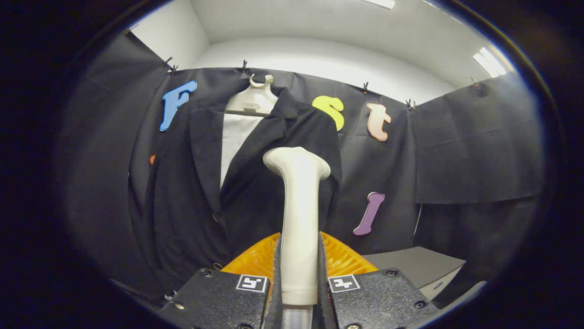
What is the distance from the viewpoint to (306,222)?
0.124 metres

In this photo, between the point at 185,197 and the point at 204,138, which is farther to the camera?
the point at 204,138

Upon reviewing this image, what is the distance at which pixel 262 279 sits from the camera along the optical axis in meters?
0.063

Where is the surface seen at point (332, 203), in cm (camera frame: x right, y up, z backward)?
(8.1, -9.1, -32.3)

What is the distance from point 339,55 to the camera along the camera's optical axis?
104.6 cm

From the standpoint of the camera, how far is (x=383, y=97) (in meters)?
0.930

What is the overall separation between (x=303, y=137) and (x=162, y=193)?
1.081 ft

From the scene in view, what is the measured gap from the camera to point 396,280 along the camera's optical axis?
1.93 inches

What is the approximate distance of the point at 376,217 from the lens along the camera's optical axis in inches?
33.31

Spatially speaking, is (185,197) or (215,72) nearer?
(185,197)

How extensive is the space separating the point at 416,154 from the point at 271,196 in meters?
0.996

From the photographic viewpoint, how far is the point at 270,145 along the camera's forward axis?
1.024ft

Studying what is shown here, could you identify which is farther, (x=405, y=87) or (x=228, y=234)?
(x=405, y=87)

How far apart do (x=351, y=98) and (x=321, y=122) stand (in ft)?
2.246

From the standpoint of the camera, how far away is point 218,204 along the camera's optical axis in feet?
0.881

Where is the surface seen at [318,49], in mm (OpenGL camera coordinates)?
(205, 1114, -1064)

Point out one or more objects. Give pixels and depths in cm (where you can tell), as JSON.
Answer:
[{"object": "garment steamer", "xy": [299, 221]}, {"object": "dark suit jacket", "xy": [186, 185], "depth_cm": 27.5}, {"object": "white hanger", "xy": [253, 99]}, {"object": "white panel", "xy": [234, 139], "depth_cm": 32.2}, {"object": "ribbed hose", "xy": [296, 328]}]

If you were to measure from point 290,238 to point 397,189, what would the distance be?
97.2 centimetres
